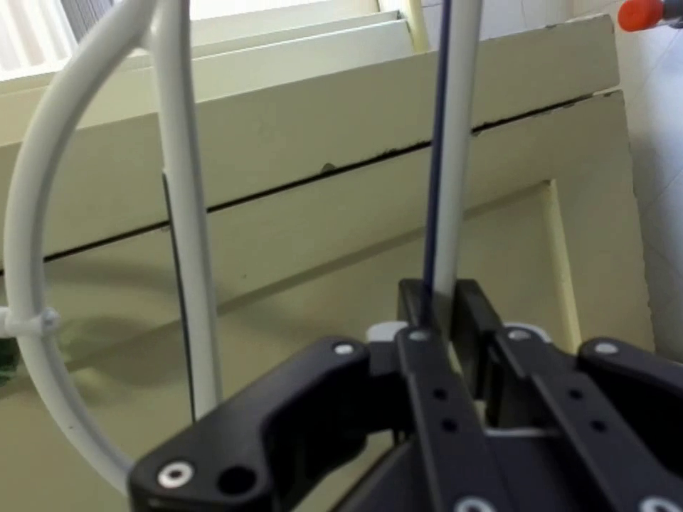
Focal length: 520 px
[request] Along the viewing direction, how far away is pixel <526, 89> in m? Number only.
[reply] 0.306
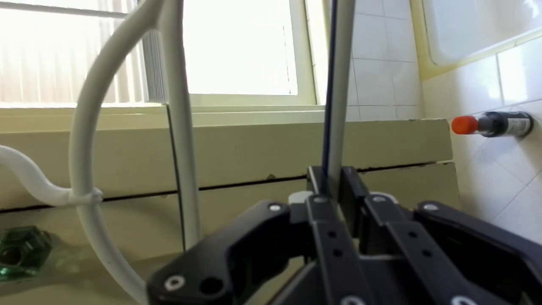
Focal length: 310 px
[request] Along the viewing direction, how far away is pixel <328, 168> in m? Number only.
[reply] 0.157
